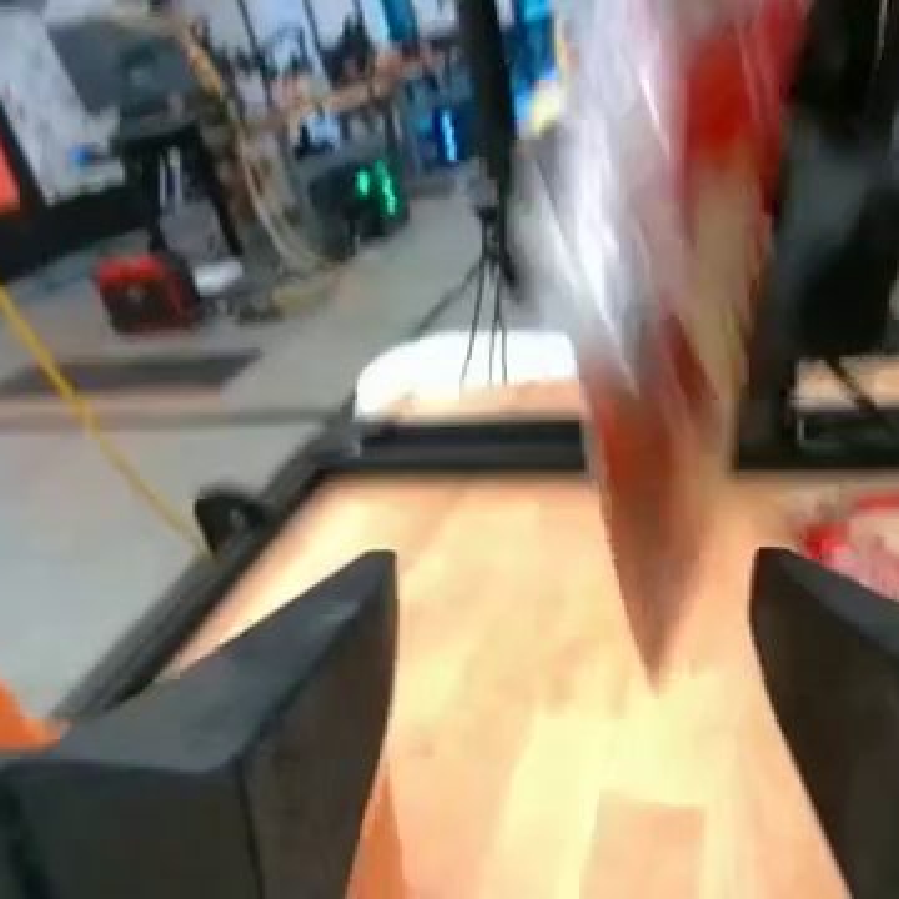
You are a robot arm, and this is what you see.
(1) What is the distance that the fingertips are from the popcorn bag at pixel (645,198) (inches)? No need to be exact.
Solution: about 2 inches
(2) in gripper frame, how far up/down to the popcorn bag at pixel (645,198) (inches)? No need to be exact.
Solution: 2 inches up
